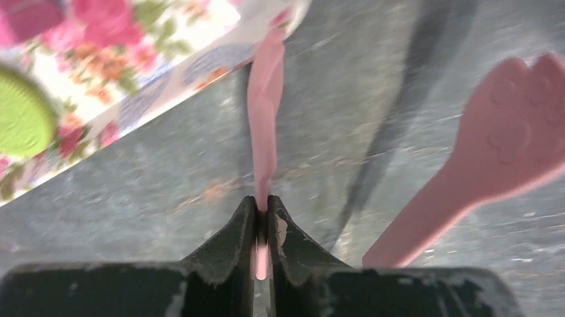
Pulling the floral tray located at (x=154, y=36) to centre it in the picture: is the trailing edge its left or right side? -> Left
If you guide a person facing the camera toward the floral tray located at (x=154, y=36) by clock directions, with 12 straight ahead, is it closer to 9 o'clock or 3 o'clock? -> 3 o'clock
